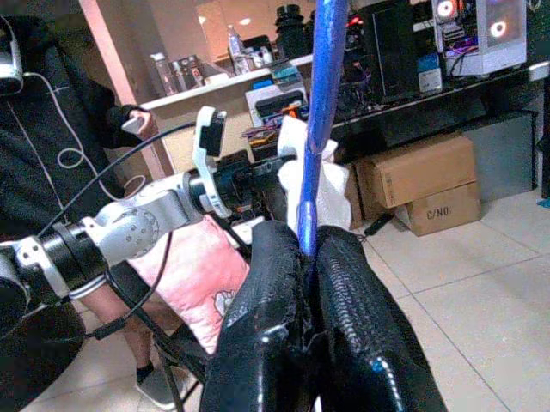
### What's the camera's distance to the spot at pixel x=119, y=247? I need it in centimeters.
36.9 cm

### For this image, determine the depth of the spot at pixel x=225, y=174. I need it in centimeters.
39.3 cm

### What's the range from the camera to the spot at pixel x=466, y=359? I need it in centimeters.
102.6 cm

